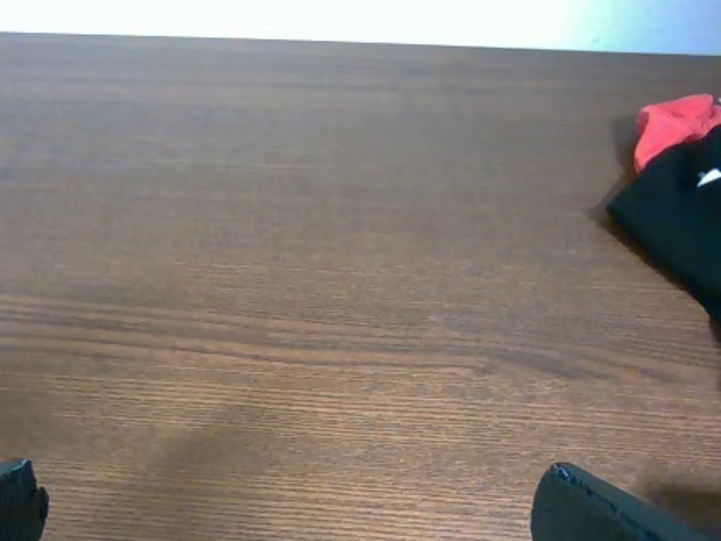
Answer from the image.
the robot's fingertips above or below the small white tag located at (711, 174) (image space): below
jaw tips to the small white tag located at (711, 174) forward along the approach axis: 0.290 metres
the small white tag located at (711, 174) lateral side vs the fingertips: right
